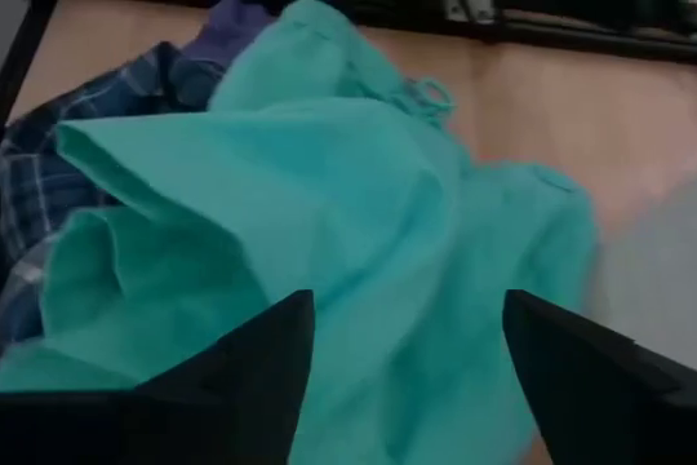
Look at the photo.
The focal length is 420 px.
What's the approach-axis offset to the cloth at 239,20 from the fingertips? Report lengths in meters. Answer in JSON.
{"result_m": 0.362}
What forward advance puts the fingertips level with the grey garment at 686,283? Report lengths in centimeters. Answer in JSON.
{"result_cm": 9.6}
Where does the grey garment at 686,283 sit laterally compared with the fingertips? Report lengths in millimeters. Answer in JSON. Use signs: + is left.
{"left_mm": -153}
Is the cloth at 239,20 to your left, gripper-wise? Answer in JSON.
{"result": true}
